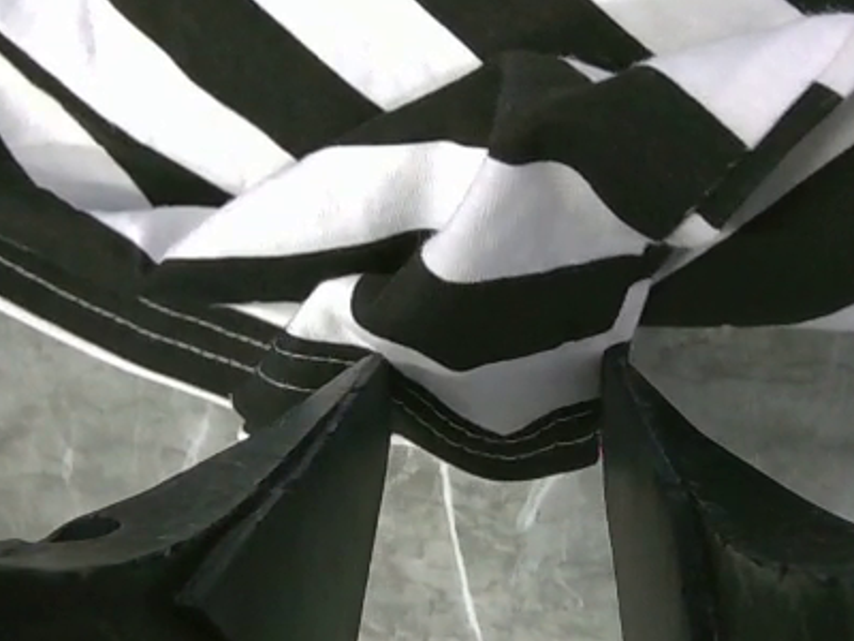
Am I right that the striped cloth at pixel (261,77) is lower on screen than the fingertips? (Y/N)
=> N.
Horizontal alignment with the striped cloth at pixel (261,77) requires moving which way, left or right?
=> I'd say left.
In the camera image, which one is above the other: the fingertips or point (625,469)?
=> The fingertips appear above point (625,469) in the camera image.
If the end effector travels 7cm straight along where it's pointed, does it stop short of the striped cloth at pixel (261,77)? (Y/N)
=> N.
